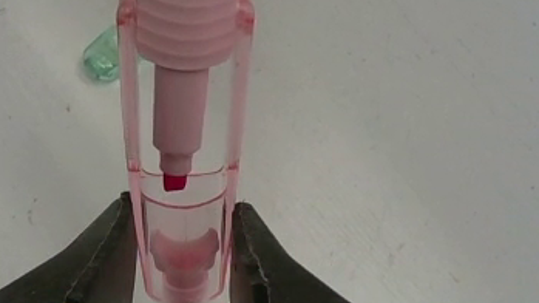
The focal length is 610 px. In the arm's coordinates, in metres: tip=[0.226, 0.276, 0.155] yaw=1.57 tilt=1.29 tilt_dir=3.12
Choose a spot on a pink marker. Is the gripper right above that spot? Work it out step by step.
Pink marker: at (186, 16)
Where the gripper would land: (183, 217)
Gap right in the picture: about -0.003 m
Gap up in the picture: about 0.025 m
Picture right, in the arm's axes = (cos(yaw), sin(yaw)) = (cos(1.57), sin(1.57)) = (0.001, 1.000)
Picture up, in the arm's axes = (-sin(yaw), cos(yaw)) = (-1.000, 0.001)
Move = gap right * picture right + gap up * picture up = -0.003 * (0.001, 1.000) + 0.025 * (-1.000, 0.001) = (-0.025, -0.003) m
Target = tip + move = (0.226, 0.276) + (-0.025, -0.003) = (0.201, 0.273) m
Length of the move = sqrt((-0.025)^2 + (-0.003)^2) = 0.025 m
Lined up (within 0.02 m)? 0.025 >= 0.02, so no
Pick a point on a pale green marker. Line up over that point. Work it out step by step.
Pale green marker: at (101, 59)
Where the gripper would land: (183, 217)
Gap right in the picture: about -0.037 m
Gap up in the picture: about 0.116 m
Picture right, in the arm's axes = (cos(yaw), sin(yaw)) = (cos(1.57), sin(1.57)) = (0.001, 1.000)
Picture up, in the arm's axes = (-sin(yaw), cos(yaw)) = (-1.000, 0.001)
Move = gap right * picture right + gap up * picture up = -0.037 * (0.001, 1.000) + 0.116 * (-1.000, 0.001) = (-0.116, -0.037) m
Target = tip + move = (0.226, 0.276) + (-0.116, -0.037) = (0.110, 0.239) m
Length of the move = sqrt((-0.116)^2 + (-0.037)^2) = 0.122 m
Lined up before the move (within 0.02 m)? 0.122 >= 0.02, so no
